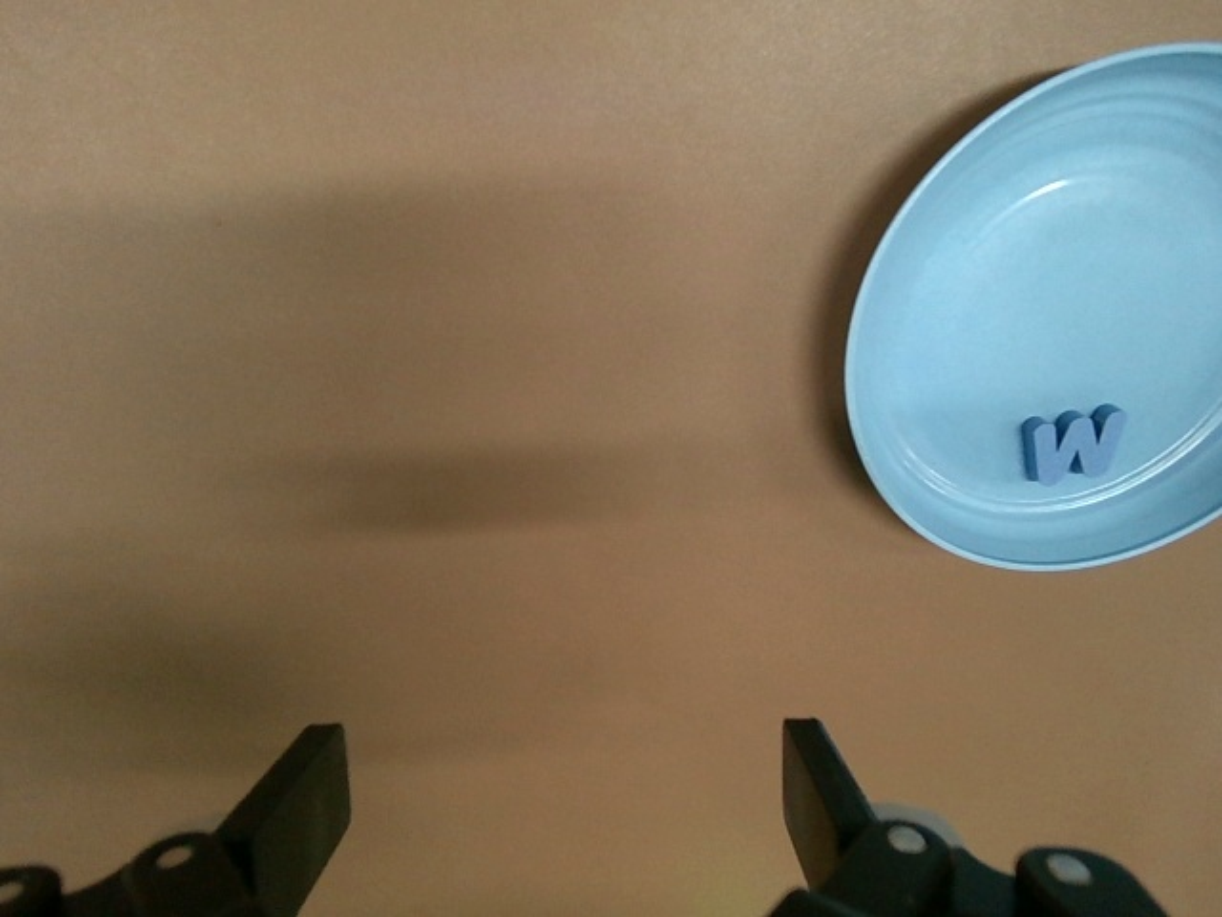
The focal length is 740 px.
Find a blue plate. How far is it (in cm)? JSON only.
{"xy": [1033, 373], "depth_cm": 29.8}
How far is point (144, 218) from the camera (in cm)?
26.8
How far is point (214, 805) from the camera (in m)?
0.387
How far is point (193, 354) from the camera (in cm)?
28.9
